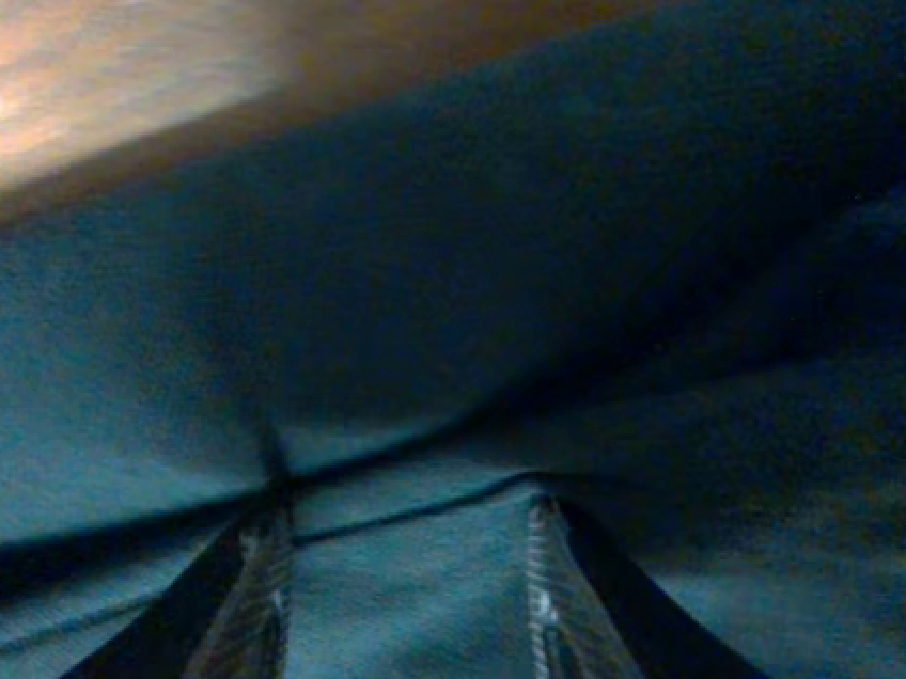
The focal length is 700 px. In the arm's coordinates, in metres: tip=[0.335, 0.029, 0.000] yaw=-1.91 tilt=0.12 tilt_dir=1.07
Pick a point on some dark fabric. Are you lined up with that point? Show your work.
Dark fabric: at (672, 274)
Going straight down, the gripper lands at: (419, 467)
Gap right in the image ≈ 0.036 m
Gap up in the image ≈ 0.033 m
Image right, in the arm's axes = (cos(yaw), sin(yaw)) = (cos(-1.91), sin(-1.91)) = (-0.333, -0.943)
Image up, in the arm's axes = (-sin(yaw), cos(yaw)) = (0.943, -0.333)
Move = gap right * image right + gap up * image up = 0.036 * (-0.333, -0.943) + 0.033 * (0.943, -0.333) = (0.019, -0.045) m
Target = tip + move = (0.335, 0.029) + (0.019, -0.045) = (0.354, -0.016) m
Distance to move = sqrt(0.019^2 + (-0.045)^2) = 0.049 m
Lined up (within 0.02 m)? 0.049 >= 0.02, so no
